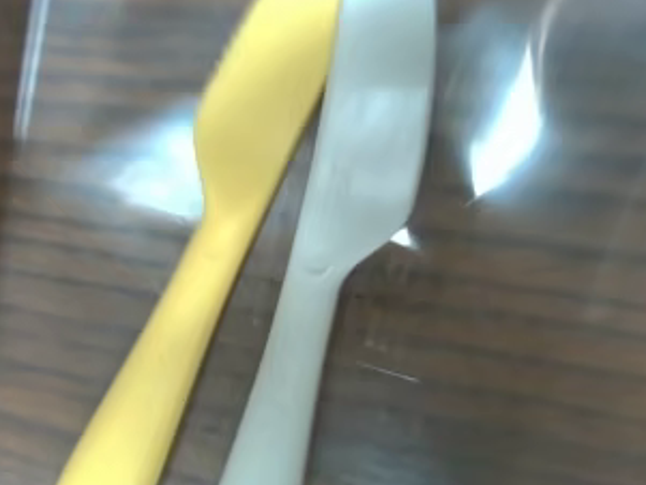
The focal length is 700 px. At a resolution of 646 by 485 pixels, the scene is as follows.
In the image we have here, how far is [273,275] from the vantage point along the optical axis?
15.4 centimetres

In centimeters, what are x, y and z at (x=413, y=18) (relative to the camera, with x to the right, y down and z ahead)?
(1.7, -4.3, 13.8)

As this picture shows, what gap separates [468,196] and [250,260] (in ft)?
0.16

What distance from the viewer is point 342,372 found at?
15.6 centimetres

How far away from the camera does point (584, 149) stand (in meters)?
0.15

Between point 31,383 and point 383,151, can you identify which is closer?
point 383,151

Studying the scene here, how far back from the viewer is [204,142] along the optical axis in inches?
5.84

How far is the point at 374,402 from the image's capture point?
0.515 ft

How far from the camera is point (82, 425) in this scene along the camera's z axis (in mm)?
164

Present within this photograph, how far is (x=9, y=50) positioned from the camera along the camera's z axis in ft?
0.50

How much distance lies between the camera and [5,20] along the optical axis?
150mm

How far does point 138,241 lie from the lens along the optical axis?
0.510 ft

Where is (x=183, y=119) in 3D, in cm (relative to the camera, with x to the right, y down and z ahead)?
(-3.0, -2.7, 15.1)

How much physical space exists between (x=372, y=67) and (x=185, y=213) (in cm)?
5.1

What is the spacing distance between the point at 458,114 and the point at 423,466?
7.8cm

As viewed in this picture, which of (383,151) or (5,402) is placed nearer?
(383,151)

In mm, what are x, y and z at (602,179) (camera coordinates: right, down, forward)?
(57, -13, 146)

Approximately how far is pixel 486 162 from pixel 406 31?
31mm

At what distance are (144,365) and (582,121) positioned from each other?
0.355 ft

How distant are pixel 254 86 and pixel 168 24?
24mm
